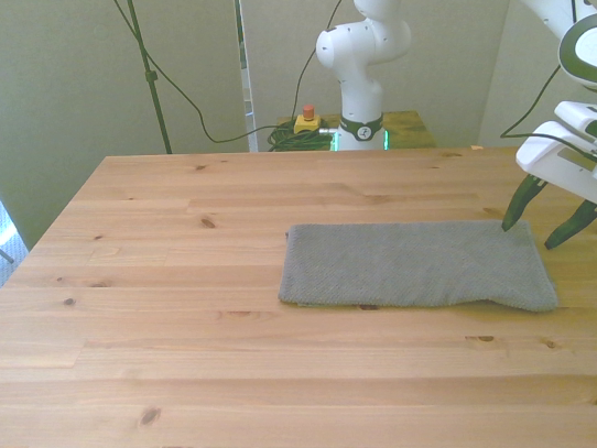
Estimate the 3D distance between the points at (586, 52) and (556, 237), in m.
0.279
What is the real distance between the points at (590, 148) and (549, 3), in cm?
27.0
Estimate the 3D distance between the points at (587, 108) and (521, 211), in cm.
16.6
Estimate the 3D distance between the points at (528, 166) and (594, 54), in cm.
16.2
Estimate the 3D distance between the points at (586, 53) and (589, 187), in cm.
18.6
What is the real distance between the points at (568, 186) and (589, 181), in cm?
2.8
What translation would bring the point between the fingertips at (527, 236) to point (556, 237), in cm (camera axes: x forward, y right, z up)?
-0.3, 4.5, -0.1
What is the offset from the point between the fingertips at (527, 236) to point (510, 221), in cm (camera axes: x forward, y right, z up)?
-2.5, -3.8, 2.5
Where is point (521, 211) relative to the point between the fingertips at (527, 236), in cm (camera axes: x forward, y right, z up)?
-3.6, -2.7, 4.0
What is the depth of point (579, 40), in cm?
56.4
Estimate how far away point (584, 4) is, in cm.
66.0
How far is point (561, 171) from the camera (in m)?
0.591
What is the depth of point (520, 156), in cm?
60.1
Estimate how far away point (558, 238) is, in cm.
66.2
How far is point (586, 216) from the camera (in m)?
0.637
